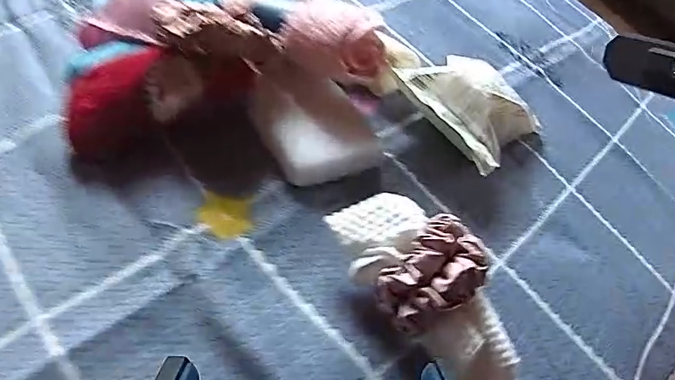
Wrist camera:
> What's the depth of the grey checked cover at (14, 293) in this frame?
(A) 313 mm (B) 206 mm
(B)
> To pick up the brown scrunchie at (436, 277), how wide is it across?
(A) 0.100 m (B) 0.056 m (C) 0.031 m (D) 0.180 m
(C)
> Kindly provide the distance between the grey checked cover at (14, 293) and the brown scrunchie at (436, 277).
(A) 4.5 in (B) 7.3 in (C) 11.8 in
(B)
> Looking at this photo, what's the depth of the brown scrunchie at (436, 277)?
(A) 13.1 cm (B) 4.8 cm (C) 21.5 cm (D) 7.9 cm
(C)
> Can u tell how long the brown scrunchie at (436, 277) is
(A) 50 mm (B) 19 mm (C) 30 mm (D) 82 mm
(A)
